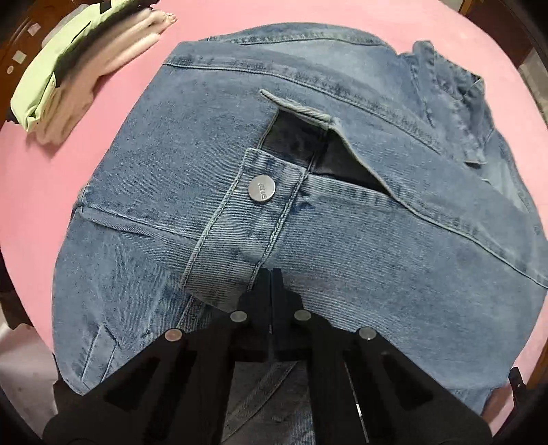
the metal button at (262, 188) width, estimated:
1.7 cm
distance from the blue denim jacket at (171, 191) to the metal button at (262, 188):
6.0 cm
